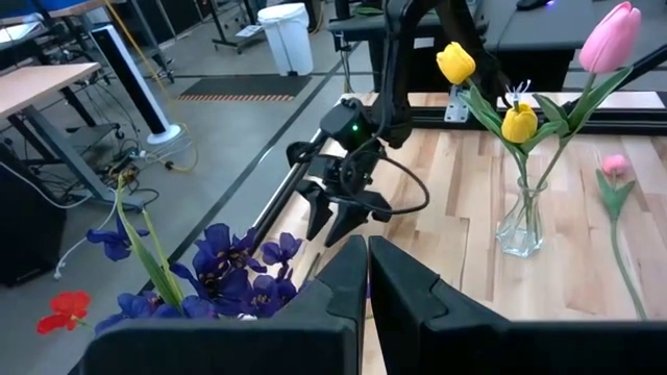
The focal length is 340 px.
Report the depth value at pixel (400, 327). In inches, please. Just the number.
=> 2.7
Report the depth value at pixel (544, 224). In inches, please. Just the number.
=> 21.7
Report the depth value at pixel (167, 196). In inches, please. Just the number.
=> 90.2
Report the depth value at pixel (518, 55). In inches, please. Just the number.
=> 36.5
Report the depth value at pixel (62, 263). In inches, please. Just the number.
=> 77.7
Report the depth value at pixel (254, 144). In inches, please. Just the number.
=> 101.9
